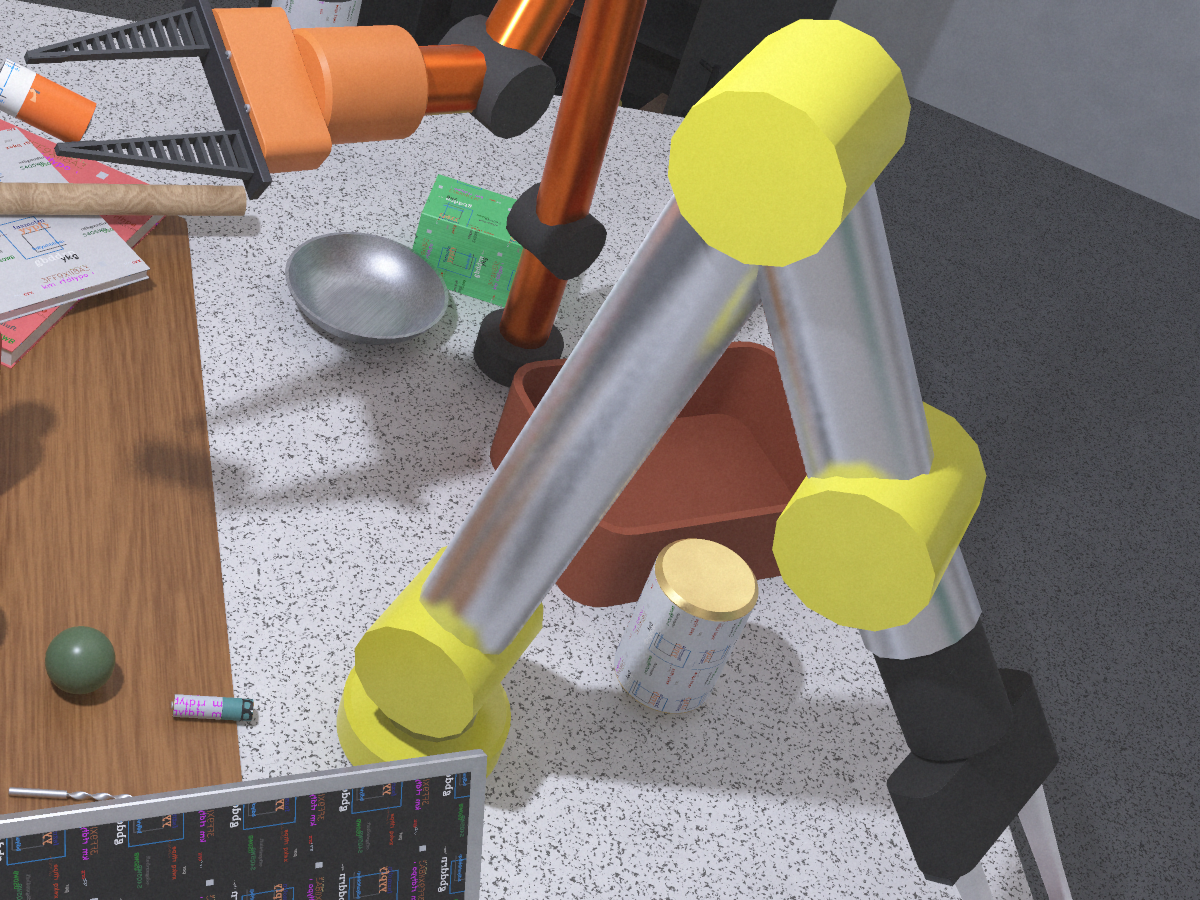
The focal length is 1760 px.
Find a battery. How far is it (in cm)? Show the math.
Location: (44, 103)
Opposite edges: (31, 125), (52, 82)
Apparent span = sqrt((52 - 31)^2 + (125 - 82)^2) = 48 px
True span ≈ 2.5 cm
Distance from the camera = focal length * true span / apparent span = 1760 * 2.5 / 48 = 91.7 cm
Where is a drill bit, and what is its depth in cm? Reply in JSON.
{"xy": [61, 794], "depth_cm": 105.4}
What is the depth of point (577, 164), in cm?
130.5
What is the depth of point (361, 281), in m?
1.48
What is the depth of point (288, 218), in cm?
152.6
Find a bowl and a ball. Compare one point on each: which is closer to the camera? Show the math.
Bowl: at (366, 287), depth ≈ 148.1 cm
Ball: at (80, 660), depth ≈ 108.7 cm
Compare the depths: 108.7 < 148.1
Closer to the camera: ball
